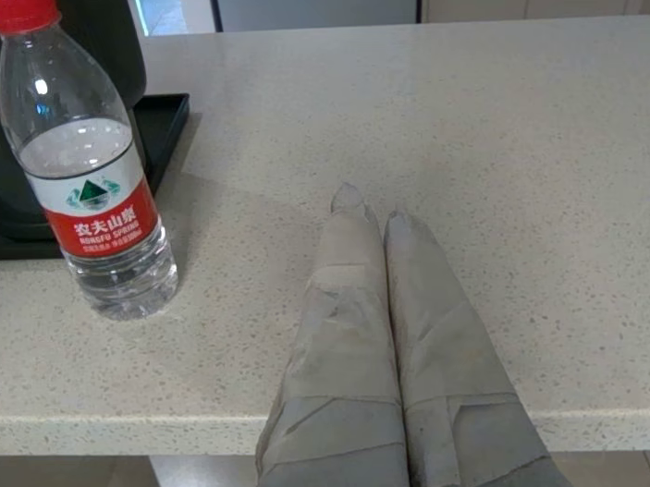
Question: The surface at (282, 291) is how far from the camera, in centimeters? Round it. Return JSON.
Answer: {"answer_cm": 40}

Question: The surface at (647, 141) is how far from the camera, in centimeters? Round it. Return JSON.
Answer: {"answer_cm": 51}

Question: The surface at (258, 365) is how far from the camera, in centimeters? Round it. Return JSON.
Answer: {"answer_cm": 35}

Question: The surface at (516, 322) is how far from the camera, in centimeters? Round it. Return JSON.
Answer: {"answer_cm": 36}

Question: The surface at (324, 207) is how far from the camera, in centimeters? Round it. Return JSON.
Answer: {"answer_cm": 47}

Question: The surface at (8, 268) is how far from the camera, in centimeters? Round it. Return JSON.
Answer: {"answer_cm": 44}

